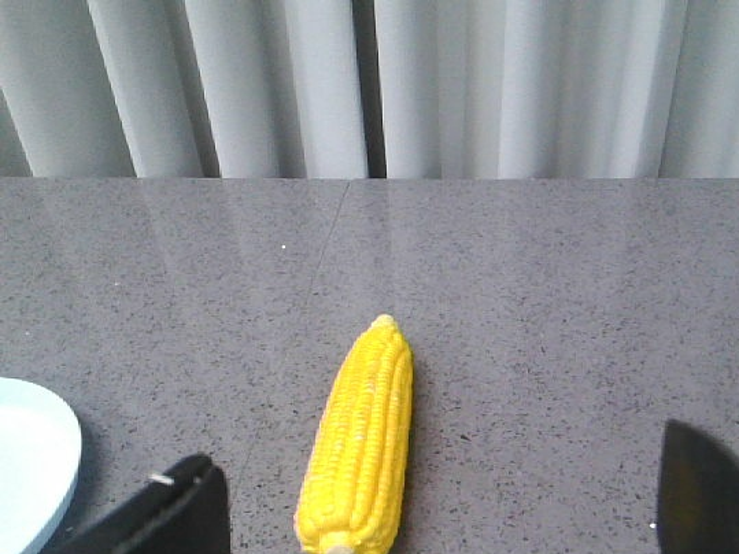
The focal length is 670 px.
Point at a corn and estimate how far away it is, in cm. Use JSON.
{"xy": [348, 510], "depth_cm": 30.1}
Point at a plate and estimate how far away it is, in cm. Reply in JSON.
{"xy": [41, 438], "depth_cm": 38.7}
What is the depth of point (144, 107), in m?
0.671
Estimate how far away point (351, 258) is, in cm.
56.9
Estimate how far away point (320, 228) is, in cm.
61.3
